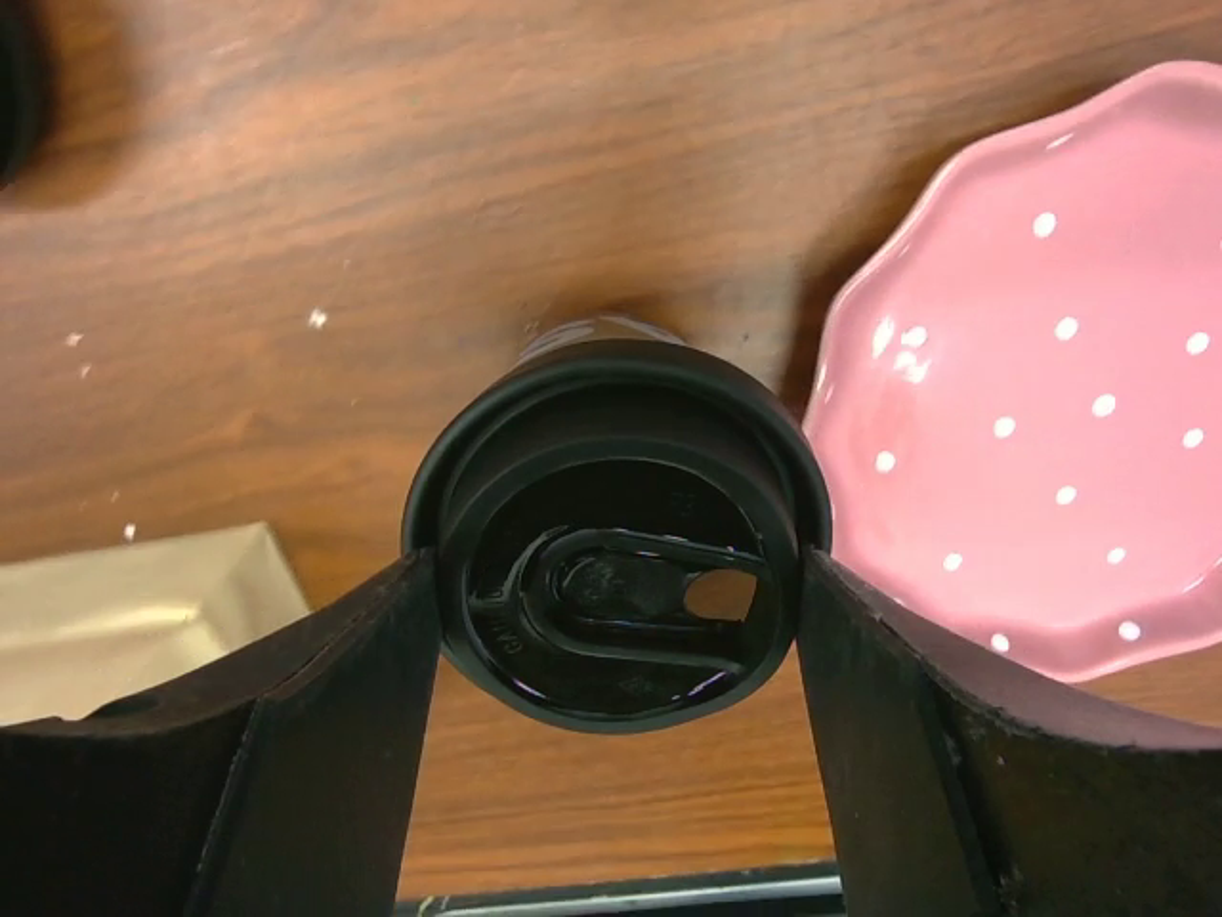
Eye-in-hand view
(1) Planning a pinch grasp on the takeout coffee: how wide is it? No need to be exact.
Solution: 3 inches
(2) Which is the closer of the two, the pink dotted plate or the takeout coffee?
Solution: the takeout coffee
